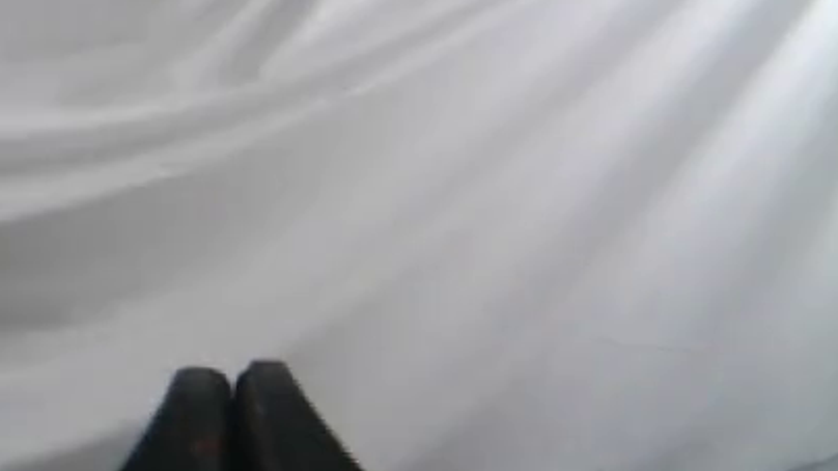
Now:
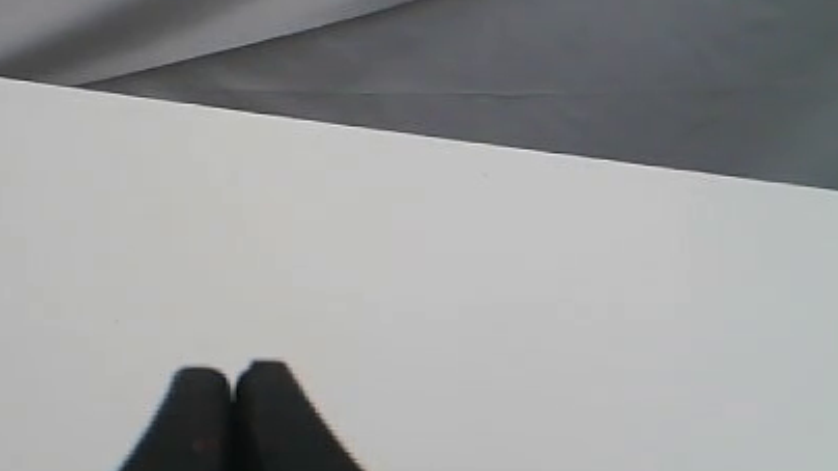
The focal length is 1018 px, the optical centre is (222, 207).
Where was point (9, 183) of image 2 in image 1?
out of view
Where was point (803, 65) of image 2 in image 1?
out of view
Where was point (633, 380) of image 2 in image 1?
out of view
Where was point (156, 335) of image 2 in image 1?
out of view
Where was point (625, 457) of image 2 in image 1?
out of view
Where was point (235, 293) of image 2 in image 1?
out of view
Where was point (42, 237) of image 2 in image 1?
out of view
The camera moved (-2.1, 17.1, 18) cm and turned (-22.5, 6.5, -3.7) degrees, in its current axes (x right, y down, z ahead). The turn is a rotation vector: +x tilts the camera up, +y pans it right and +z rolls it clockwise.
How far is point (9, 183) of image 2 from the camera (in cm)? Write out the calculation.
Same point in image 1: out of view, so can't triangulate
Depth ≈ 60.7 cm
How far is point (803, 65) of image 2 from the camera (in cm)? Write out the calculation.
Same point in image 1: out of view, so can't triangulate
Depth ≈ 117.8 cm
